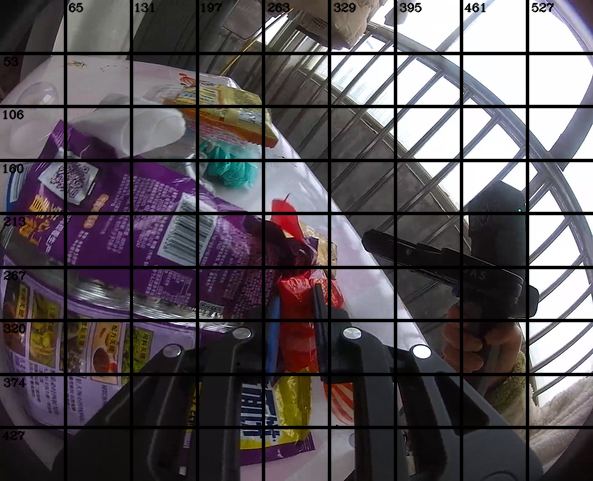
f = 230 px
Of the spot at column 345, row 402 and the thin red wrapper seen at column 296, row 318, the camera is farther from the spot at column 345, row 402.
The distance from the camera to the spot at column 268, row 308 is 9.5 cm.
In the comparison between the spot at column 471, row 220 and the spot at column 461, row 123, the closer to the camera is the spot at column 471, row 220.
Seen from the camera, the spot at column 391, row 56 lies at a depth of 71.8 cm.
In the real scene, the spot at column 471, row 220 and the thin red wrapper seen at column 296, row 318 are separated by 19.8 cm, point to point.
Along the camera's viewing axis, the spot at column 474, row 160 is 59.7 cm out.
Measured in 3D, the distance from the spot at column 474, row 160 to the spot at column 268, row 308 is 87.4 cm.
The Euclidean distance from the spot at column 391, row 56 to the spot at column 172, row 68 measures 89.5 cm.
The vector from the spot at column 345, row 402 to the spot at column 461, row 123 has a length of 90.9 cm.
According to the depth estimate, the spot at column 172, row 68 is 39.7 cm from the camera.
